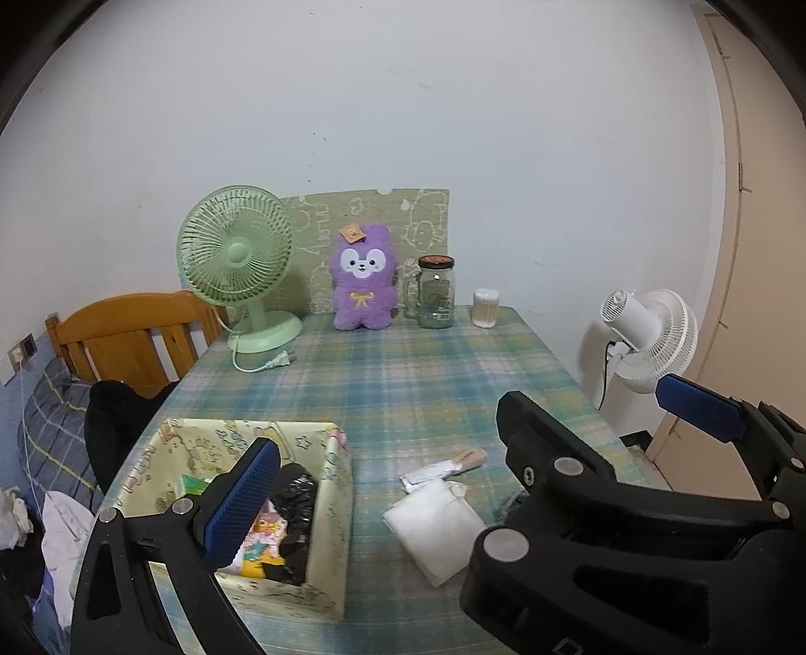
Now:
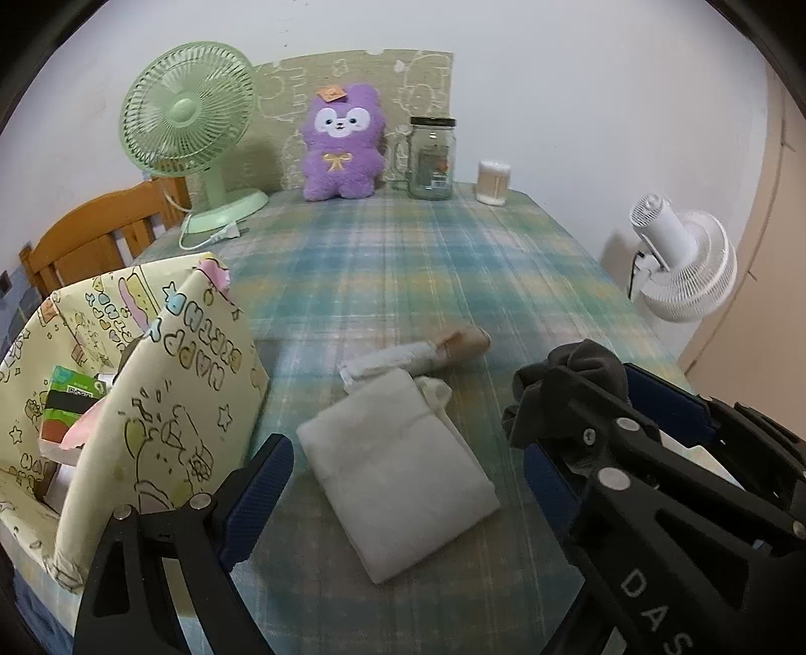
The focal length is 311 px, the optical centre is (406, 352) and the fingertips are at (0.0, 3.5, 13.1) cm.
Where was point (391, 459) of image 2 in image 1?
[440, 525]
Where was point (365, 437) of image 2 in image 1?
[424, 515]
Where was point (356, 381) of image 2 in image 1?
[412, 485]
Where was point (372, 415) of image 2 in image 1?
[426, 504]
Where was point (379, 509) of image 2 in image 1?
[436, 549]
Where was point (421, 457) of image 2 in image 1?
[455, 523]
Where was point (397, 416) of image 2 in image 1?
[439, 503]
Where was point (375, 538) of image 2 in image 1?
[436, 563]
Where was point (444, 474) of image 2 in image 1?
[467, 531]
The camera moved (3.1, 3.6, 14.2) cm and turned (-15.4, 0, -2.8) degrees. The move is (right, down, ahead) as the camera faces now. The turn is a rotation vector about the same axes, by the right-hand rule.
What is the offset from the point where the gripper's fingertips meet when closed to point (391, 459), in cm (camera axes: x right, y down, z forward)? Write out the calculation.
Match in image 1: (440, 525)
Lens distortion: too large to triangulate
Depth by eye: about 13.6 cm
Right of the camera: about -0.7 cm
Down from the camera: about 4.9 cm
Offset = (right, down, depth) - fingertips = (-0.7, 4.9, 13.6) - (0.0, 3.5, 13.1) = (-0.7, 1.4, 0.5) cm
If I closed now, would that point be between the fingertips? maybe
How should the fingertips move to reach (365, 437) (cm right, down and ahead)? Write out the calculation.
Match in image 1: (424, 515)
Lens distortion: too large to triangulate
Depth by eye: about 14.3 cm
Right of the camera = (x - centre x) * depth / focal length = (365 - 406) * 14.3 / 311 = -1.9 cm
Down from the camera = (y - centre y) * depth / focal length = (437 - 352) * 14.3 / 311 = 3.9 cm
Offset = (right, down, depth) - fingertips = (-1.9, 3.9, 14.3) - (0.0, 3.5, 13.1) = (-1.9, 0.4, 1.2) cm
If I closed now, would that point be between the fingertips? maybe
